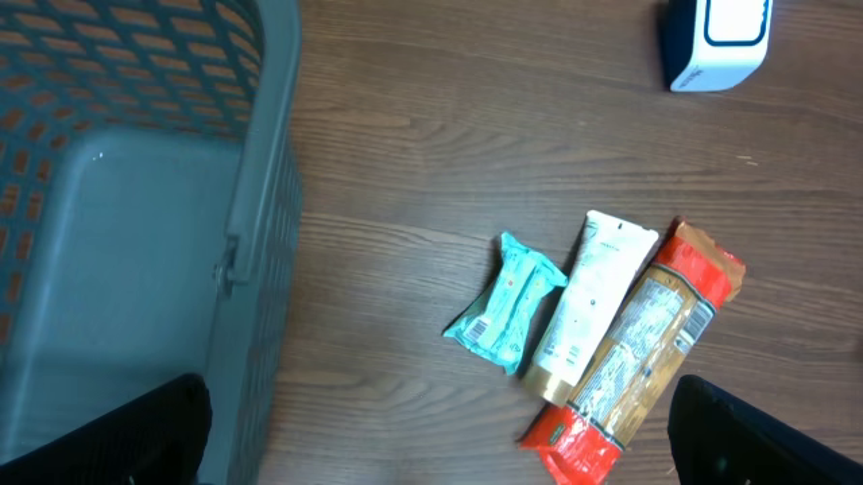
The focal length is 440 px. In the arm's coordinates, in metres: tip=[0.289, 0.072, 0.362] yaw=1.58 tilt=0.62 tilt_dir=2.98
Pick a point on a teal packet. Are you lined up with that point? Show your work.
Teal packet: pixel (490, 329)
Going straight down, the gripper lands at: (391, 328)
Error right in the picture ≈ 0.099 m
Error up in the picture ≈ 0.000 m
Picture right, in the arm's axes = (cos(yaw), sin(yaw)) = (cos(1.58), sin(1.58)) = (-0.009, 1.000)
Picture up, in the arm's axes = (-sin(yaw), cos(yaw)) = (-1.000, -0.009)
Move = error right × picture right + error up × picture up = 0.099 × (-0.009, 1.000) + 0.000 × (-1.000, -0.009) = (-0.001, 0.099) m
New position = tip + move = (0.289, 0.072) + (-0.001, 0.099) = (0.288, 0.171) m
Length of the move = √((-0.001)² + 0.099²) = 0.099 m
Lined up (within 0.02 m)? 0.099 ≥ 0.02, so no
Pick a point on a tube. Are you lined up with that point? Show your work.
Tube: pixel (618, 241)
Going straight down, the gripper lands at: (391, 328)
Error right in the picture ≈ 0.237 m
Error up in the picture ≈ 0.092 m
Picture right, in the arm's axes = (cos(yaw), sin(yaw)) = (cos(1.58), sin(1.58)) = (-0.009, 1.000)
Picture up, in the arm's axes = (-sin(yaw), cos(yaw)) = (-1.000, -0.009)
Move = error right × picture right + error up × picture up = 0.237 × (-0.009, 1.000) + 0.092 × (-1.000, -0.009) = (-0.094, 0.236) m
New position = tip + move = (0.289, 0.072) + (-0.094, 0.236) = (0.195, 0.308) m
Length of the move = √((-0.094)² + 0.236²) = 0.254 m
Lined up (within 0.02 m)? 0.254 ≥ 0.02, so no
